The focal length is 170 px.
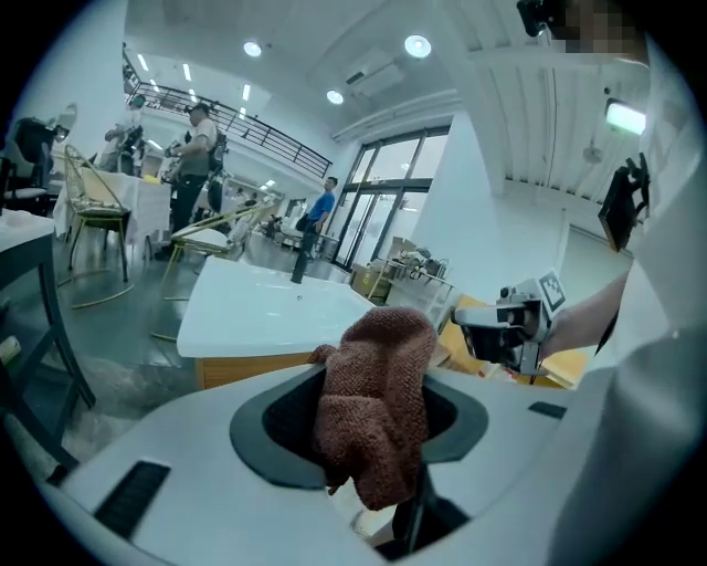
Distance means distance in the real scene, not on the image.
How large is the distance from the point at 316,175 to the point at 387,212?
123.84 inches

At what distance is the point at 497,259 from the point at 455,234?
74.6 cm

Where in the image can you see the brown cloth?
[376, 409]

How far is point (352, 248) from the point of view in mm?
4471

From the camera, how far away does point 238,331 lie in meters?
0.23

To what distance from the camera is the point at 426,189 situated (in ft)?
10.42

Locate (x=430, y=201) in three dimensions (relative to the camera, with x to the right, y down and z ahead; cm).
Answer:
(138.8, -149.9, 277.0)

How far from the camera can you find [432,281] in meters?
2.22

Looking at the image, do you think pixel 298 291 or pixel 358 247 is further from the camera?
pixel 358 247

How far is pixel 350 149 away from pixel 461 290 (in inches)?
223.54

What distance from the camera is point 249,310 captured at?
0.30 metres

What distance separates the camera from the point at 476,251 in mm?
2123

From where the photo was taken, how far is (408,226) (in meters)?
3.41

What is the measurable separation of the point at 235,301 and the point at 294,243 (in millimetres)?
4532

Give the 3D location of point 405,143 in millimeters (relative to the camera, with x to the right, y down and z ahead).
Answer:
(1410, -3884, 3752)

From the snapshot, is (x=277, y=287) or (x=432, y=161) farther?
(x=432, y=161)

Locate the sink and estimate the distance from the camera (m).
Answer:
[255, 310], 0.318 m

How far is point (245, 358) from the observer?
0.708 feet

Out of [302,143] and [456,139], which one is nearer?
[456,139]
